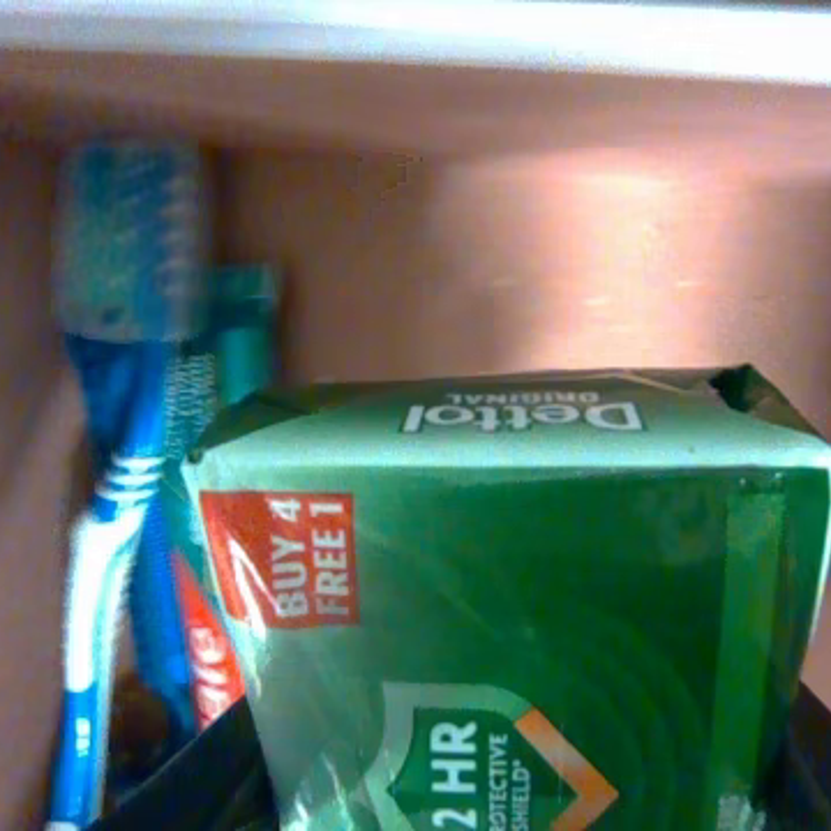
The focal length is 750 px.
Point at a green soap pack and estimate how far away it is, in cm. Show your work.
Location: (522, 550)
Edge pixels: (226, 612), (821, 596)
Apparent size = sqrt((821 - 226)^2 + (612 - 596)^2) = 595 px
Actual size ≈ 4.7 cm
Depth = focal length * actual size / apparent size = 750 * 4.7 / 595 = 5.9 cm
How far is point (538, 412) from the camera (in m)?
0.067
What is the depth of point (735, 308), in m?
0.136
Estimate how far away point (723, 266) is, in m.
0.135
